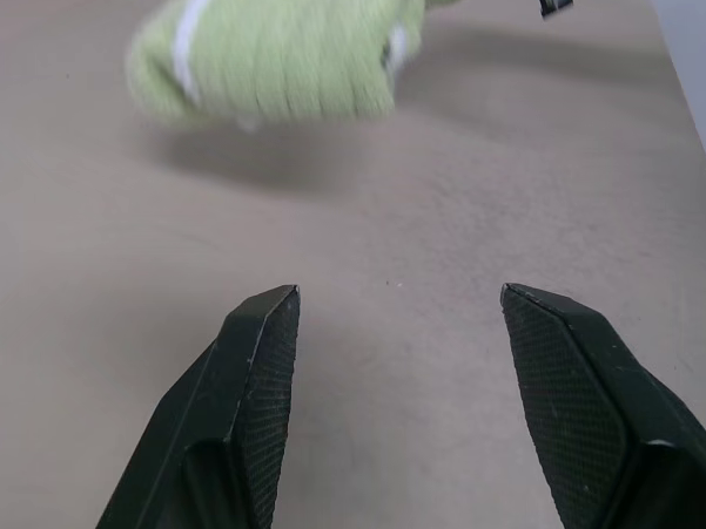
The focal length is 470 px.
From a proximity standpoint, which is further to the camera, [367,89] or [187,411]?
[367,89]

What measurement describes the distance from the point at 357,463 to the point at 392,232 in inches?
4.65

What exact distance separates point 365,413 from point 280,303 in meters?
0.104

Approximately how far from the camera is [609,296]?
0.228m

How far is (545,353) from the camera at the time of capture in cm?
8.1

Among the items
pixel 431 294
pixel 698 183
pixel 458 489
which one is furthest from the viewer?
pixel 698 183

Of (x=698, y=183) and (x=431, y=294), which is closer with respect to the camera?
(x=431, y=294)

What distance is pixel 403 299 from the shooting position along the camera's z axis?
214mm

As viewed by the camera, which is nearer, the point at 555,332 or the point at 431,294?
the point at 555,332

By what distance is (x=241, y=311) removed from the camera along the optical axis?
81 mm

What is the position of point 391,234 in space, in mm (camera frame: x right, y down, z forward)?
(20, -16, 241)

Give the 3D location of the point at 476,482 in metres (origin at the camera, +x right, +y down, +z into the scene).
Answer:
(0.044, 0.079, 0.166)

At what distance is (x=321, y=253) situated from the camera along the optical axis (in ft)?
0.756

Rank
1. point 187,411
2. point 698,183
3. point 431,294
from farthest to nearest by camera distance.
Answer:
1. point 698,183
2. point 431,294
3. point 187,411

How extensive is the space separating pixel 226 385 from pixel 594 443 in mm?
54

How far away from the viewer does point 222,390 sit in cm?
6.6

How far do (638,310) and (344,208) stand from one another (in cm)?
15.6

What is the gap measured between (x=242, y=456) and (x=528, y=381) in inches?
2.23

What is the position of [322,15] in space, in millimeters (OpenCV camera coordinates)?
(-13, -104, 191)

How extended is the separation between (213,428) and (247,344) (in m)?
0.015

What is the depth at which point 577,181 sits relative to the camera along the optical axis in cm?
28.3

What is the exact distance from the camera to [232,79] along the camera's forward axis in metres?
0.202

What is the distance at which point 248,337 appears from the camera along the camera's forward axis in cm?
7.4
